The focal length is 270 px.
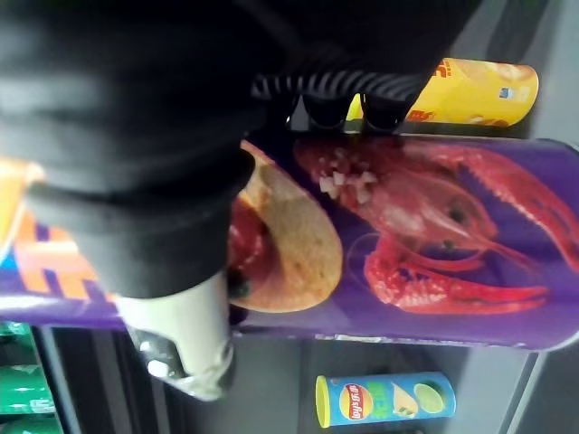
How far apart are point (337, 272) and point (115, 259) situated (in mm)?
59

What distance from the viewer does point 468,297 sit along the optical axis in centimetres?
8.5

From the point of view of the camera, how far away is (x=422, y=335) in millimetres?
90

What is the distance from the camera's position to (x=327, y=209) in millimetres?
83

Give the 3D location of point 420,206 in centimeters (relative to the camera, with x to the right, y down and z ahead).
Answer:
(4.2, -0.6, 8.4)

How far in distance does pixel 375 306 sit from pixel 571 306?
0.063 m

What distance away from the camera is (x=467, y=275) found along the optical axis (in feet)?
0.276

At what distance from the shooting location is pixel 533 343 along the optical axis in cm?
9.3

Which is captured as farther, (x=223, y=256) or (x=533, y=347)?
(x=533, y=347)

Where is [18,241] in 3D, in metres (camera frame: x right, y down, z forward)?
(-0.075, 0.004, 0.076)

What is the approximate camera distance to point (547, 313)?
87mm

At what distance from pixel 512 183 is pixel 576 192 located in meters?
0.022

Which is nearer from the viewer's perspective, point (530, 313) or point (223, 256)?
point (223, 256)

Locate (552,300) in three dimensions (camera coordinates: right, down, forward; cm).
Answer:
(8.6, 2.3, 8.5)

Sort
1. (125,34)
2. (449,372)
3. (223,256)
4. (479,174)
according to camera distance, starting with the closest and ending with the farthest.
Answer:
(125,34)
(223,256)
(479,174)
(449,372)

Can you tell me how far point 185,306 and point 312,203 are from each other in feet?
0.149

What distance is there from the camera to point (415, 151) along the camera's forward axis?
3.51 inches

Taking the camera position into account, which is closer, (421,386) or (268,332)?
(268,332)

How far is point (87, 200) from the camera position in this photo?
0.151ft

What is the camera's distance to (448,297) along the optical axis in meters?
0.085

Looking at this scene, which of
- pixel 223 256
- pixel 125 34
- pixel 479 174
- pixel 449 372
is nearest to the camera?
pixel 125 34

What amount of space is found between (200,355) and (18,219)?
0.062 metres
